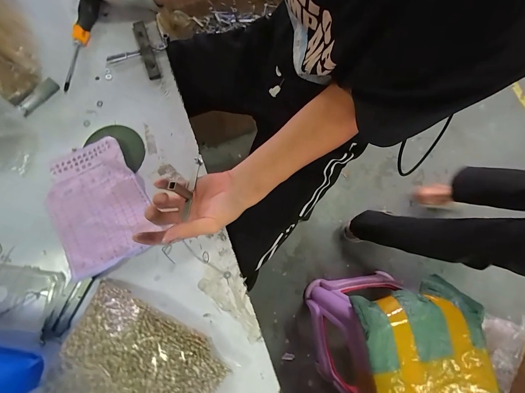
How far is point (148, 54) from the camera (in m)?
0.475
